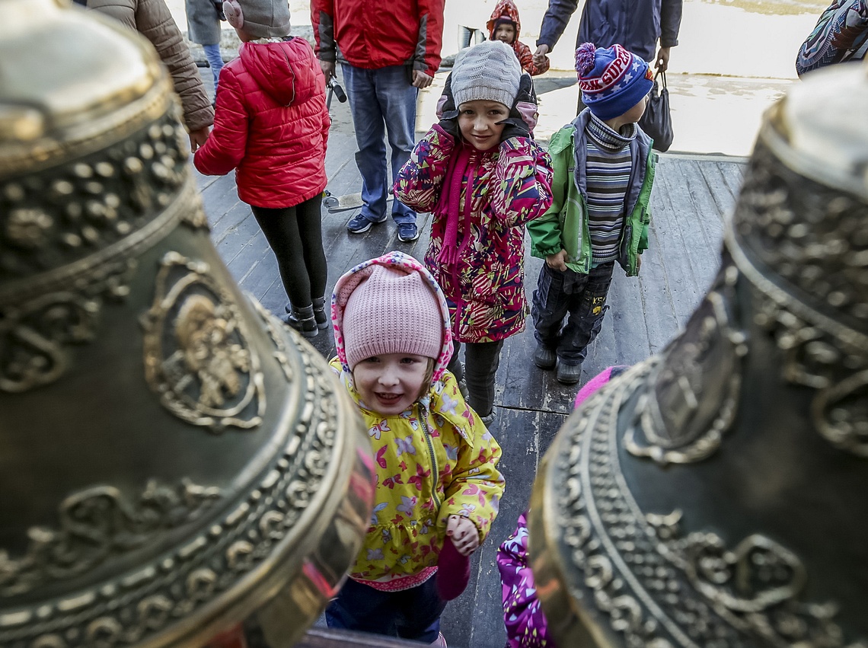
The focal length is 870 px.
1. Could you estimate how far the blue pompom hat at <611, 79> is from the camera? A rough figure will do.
Around 2.57 metres.
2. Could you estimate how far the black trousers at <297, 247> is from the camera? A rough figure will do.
Around 3.09 metres.
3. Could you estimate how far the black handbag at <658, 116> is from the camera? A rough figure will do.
Around 3.22 metres.
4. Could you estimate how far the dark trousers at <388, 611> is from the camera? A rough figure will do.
Around 2.10 metres.
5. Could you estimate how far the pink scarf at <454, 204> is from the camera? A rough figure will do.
Around 2.50 metres.
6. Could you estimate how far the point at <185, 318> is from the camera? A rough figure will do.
Around 1.06 metres.
